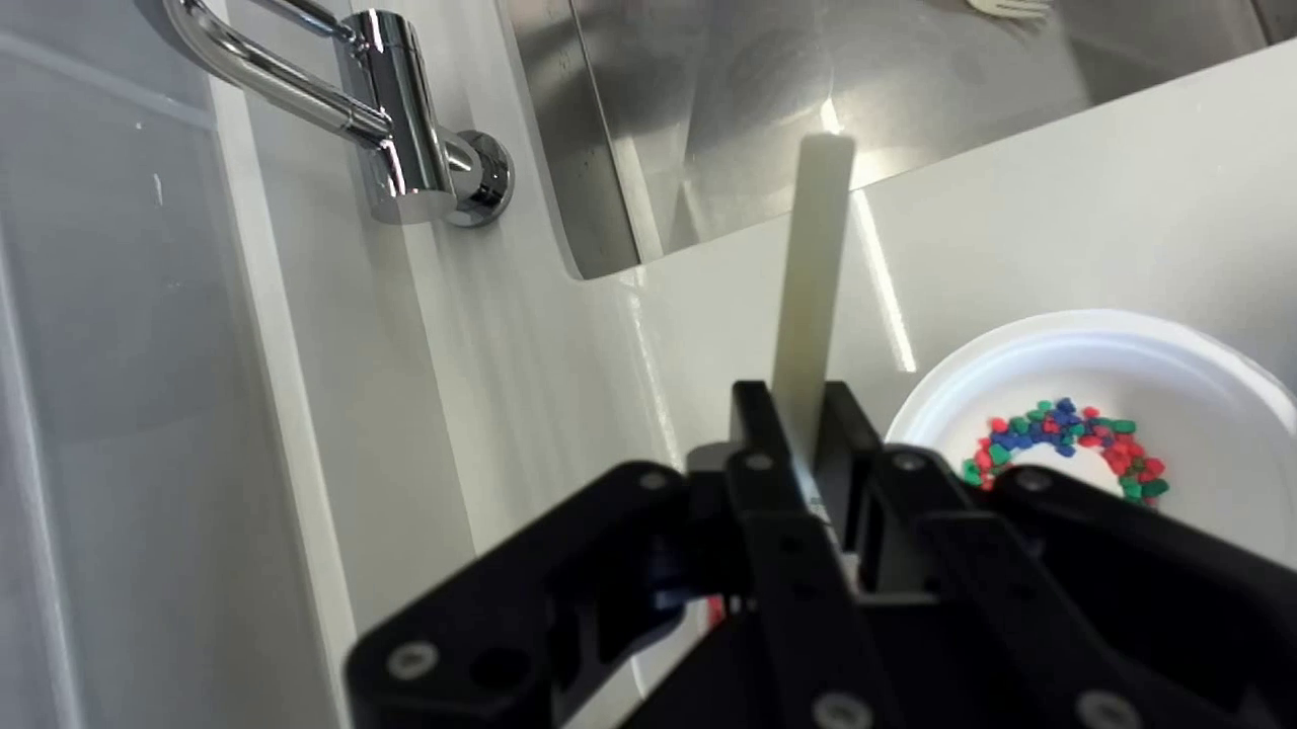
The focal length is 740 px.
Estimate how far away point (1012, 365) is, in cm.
30.7
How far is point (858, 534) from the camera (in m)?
0.136
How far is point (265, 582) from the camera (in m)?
0.306
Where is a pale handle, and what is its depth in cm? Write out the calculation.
Position in the image: (816, 263)
Endpoints: (780, 292), (836, 299)
Apparent size = √((836 - 780)² + (299 - 292)²) = 56 px
Real size ≈ 1.1 cm
Depth = focal length × real size / apparent size = 740 × 1.1 / 56 = 14.5 cm
